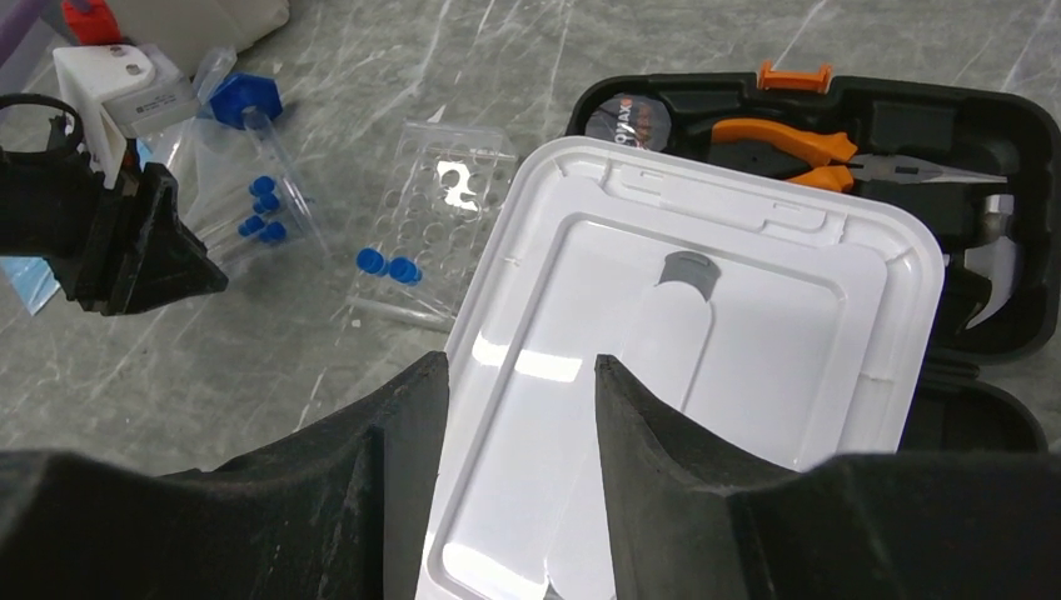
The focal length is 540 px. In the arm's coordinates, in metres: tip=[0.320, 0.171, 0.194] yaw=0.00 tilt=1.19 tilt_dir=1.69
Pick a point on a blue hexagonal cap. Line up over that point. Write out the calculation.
Blue hexagonal cap: pixel (248, 90)
Spot straight below the gripper: (622, 419)
Gap right in the picture ~ -0.273 m
Gap up in the picture ~ 0.251 m
Picture right, in the arm's axes = (cos(yaw), sin(yaw)) = (cos(0.00), sin(0.00)) = (1.000, 0.000)
Picture up, in the arm's axes = (-sin(yaw), cos(yaw)) = (0.000, 1.000)
Move = gap right * picture right + gap up * picture up = -0.273 * (1.000, 0.000) + 0.251 * (0.000, 1.000) = (-0.273, 0.251) m
Target = tip + move = (0.320, 0.171) + (-0.273, 0.251) = (0.047, 0.422) m
Distance to move = sqrt((-0.273)**2 + 0.251**2) = 0.371 m
Lined up to begin with (within 0.02 m)? 0.371 >= 0.02, so no
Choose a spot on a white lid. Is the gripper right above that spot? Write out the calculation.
White lid: pixel (782, 361)
Spot straight below the gripper: (622, 419)
Gap right in the picture ~ 0.085 m
Gap up in the picture ~ 0.023 m
Picture right, in the arm's axes = (cos(yaw), sin(yaw)) = (cos(0.00), sin(0.00)) = (1.000, 0.000)
Picture up, in the arm's axes = (-sin(yaw), cos(yaw)) = (0.000, 1.000)
Move = gap right * picture right + gap up * picture up = 0.085 * (1.000, 0.000) + 0.023 * (0.000, 1.000) = (0.085, 0.023) m
Target = tip + move = (0.320, 0.171) + (0.085, 0.023) = (0.405, 0.194) m
Distance to move = sqrt(0.085**2 + 0.023**2) = 0.088 m
Lined up (within 0.02 m)? 0.088 >= 0.02, so no
